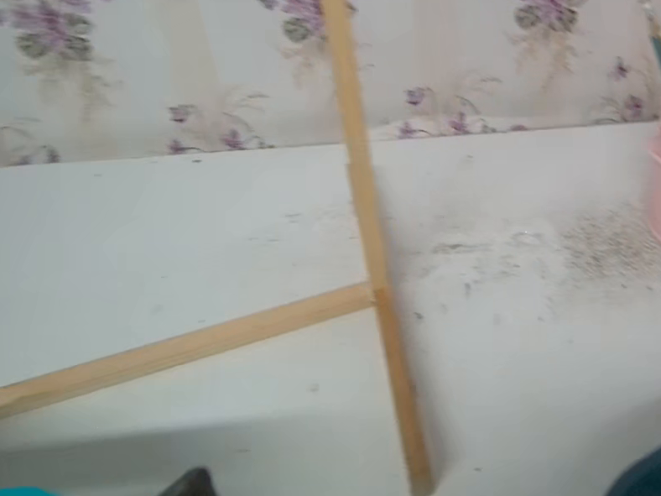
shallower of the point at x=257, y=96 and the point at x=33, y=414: the point at x=33, y=414
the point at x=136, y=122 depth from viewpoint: 64 cm
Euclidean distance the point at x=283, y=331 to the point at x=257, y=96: 28 cm
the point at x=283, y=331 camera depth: 42 cm
